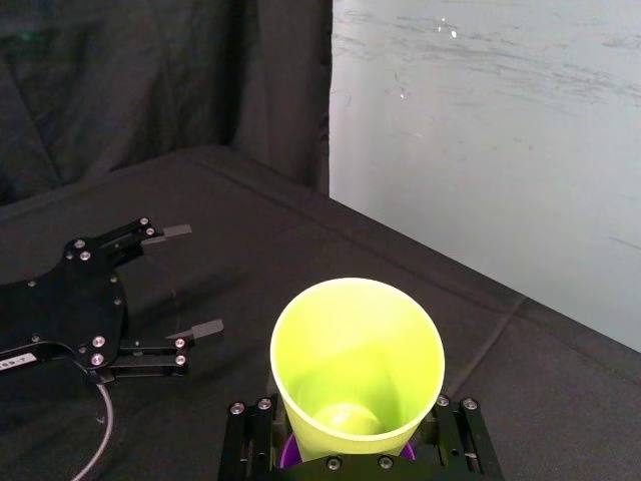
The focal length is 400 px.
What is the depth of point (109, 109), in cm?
59.3
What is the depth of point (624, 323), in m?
0.601
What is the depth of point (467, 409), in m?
0.147
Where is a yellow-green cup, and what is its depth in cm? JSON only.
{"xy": [359, 360], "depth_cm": 17.5}
